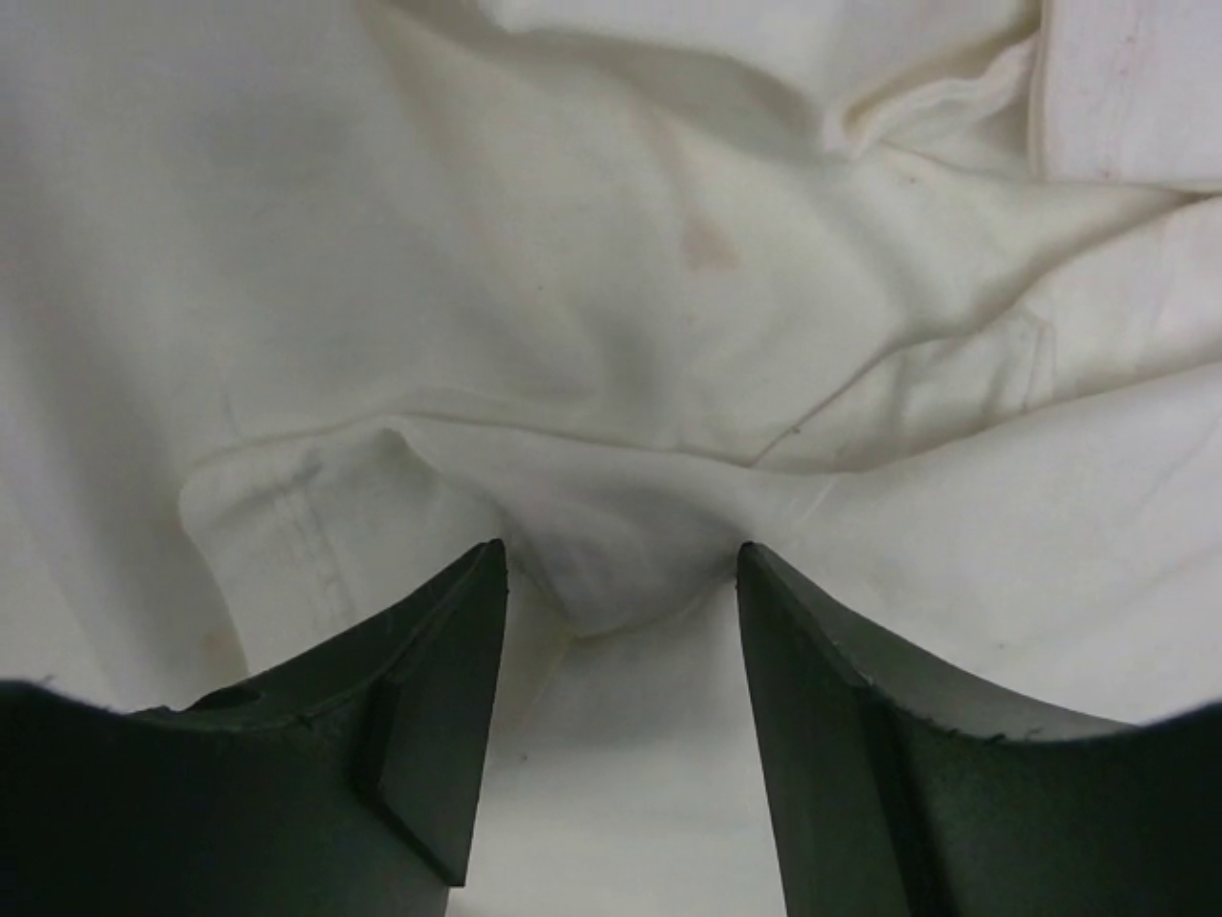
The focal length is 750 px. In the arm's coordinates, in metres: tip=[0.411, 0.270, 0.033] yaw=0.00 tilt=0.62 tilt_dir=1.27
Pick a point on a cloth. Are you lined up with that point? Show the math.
Cloth: at (621, 291)
Going straight down, the gripper lands at: (612, 548)
Offset right in the picture ~ 0.002 m
Offset up in the picture ~ 0.051 m
Picture right, in the arm's axes = (cos(yaw), sin(yaw)) = (cos(0.00), sin(0.00)) = (1.000, 0.000)
Picture up, in the arm's axes = (-sin(yaw), cos(yaw)) = (0.000, 1.000)
Move = offset right * picture right + offset up * picture up = 0.002 * (1.000, 0.000) + 0.051 * (0.000, 1.000) = (0.002, 0.051) m
Target = tip + move = (0.411, 0.270) + (0.002, 0.051) = (0.413, 0.321) m
Distance to move = sqrt(0.002**2 + 0.051**2) = 0.051 m
Lined up (within 0.02 m)? 0.051 >= 0.02, so no
